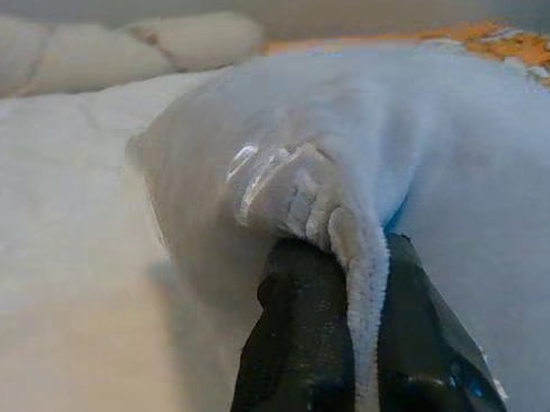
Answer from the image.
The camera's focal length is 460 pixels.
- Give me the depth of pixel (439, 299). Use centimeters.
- Close to 6.6 cm.
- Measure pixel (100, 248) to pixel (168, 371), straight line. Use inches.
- approx 7.4 in
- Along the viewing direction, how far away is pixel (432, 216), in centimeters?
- Somewhere near 10.4 cm.
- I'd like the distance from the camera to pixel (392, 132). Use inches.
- Pixel (392, 132) sits about 4.3 in away.
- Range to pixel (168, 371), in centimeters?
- It's about 34.6 cm away.
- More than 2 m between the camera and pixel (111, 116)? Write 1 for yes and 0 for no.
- 0
